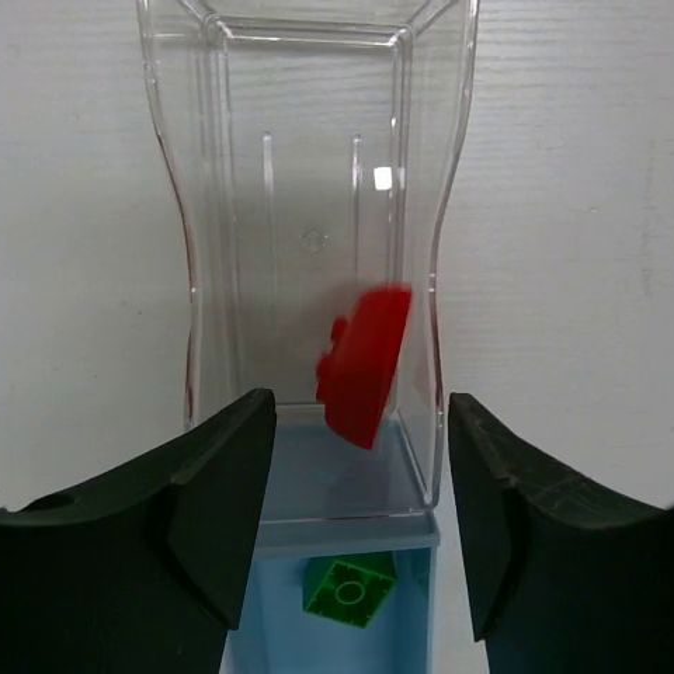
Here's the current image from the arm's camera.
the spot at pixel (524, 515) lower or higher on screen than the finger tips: Lower.
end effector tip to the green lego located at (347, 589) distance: 13.7 centimeters.
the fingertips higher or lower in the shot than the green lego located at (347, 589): Higher.
